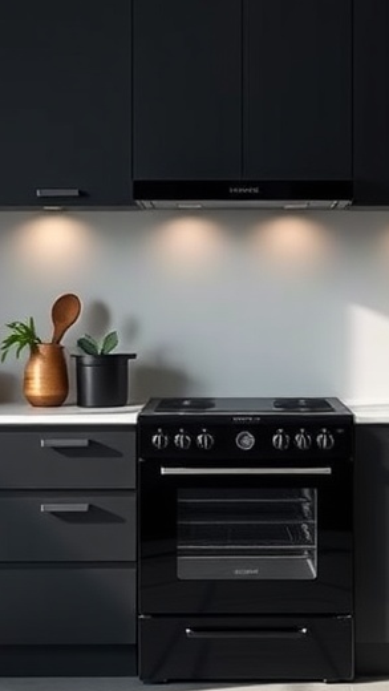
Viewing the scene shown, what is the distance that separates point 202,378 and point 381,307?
26.9 inches

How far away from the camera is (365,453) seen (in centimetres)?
479

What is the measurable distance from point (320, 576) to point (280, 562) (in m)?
0.13

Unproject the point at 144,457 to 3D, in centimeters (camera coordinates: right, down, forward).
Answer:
(-16, 35, 475)

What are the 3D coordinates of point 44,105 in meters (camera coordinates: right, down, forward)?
(-0.49, -0.78, 5.01)

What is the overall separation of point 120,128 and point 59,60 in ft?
0.97

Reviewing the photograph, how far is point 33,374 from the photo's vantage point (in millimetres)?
5164

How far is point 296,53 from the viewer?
16.3 ft

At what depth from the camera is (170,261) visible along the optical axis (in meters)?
5.39

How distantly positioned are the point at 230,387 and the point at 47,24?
1390 millimetres

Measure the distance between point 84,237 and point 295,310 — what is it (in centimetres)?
79

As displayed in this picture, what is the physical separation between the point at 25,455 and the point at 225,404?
0.73 meters

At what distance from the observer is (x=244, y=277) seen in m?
5.38

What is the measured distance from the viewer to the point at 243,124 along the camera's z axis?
4990 mm

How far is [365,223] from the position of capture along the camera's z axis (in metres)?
5.37

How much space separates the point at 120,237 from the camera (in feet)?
17.7

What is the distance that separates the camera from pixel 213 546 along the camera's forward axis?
15.6 feet

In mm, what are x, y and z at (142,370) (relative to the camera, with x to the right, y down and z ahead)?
(-184, 88, 5396)
